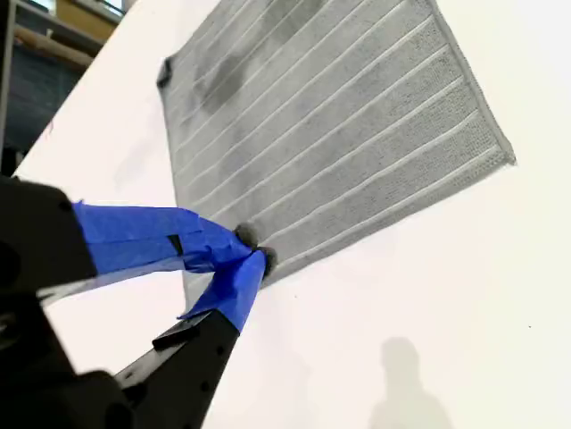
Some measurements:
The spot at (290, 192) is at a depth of 30.8 centimetres.
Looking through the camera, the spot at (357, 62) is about 29.1 centimetres away.
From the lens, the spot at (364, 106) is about 28.0 centimetres away.
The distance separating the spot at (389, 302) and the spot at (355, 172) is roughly 8.9 centimetres.
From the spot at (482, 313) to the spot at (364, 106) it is 15.2 centimetres.
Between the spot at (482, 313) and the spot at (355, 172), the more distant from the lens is the spot at (355, 172).
